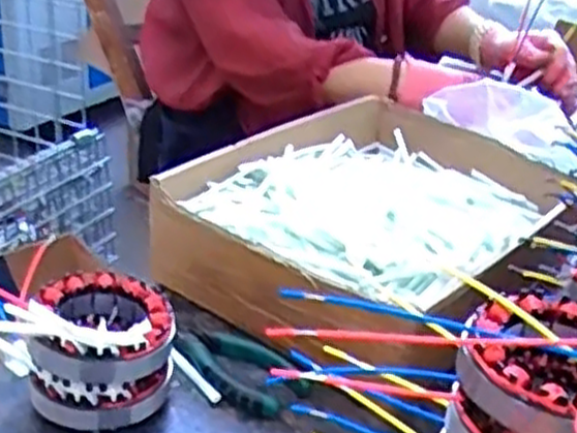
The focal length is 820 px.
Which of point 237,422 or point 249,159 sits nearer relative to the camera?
point 237,422

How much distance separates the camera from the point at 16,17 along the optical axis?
139.7 cm

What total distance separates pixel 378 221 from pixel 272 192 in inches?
3.41

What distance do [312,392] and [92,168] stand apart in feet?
3.00

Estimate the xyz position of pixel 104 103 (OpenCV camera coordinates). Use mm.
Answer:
(-449, -276, 2049)

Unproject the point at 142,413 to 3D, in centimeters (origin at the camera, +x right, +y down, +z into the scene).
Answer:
(-9.0, 12.1, 50.4)

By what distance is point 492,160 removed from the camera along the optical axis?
0.81 metres

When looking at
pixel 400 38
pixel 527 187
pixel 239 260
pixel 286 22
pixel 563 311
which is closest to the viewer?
pixel 563 311

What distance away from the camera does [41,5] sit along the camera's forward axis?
132.6cm

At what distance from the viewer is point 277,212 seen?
599mm

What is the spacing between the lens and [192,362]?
0.57 metres

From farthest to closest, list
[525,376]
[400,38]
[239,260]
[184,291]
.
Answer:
1. [400,38]
2. [184,291]
3. [239,260]
4. [525,376]

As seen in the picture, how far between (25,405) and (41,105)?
1047 mm

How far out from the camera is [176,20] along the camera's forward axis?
1.01 m

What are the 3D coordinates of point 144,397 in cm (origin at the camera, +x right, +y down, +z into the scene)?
(-8.8, 11.0, 50.1)

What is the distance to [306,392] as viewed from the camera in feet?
1.78

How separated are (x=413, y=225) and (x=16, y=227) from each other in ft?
2.81

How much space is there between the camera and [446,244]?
61.2cm

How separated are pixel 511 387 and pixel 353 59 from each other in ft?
2.10

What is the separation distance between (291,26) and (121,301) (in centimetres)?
53.2

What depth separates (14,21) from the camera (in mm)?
1391

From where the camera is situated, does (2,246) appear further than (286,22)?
Yes

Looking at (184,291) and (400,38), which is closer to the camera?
(184,291)
